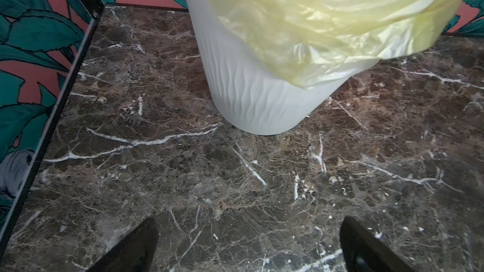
Input: State the distance between the gripper fingertips and the bin at [246, 98]. No need to be exact.
Output: 0.16 meters
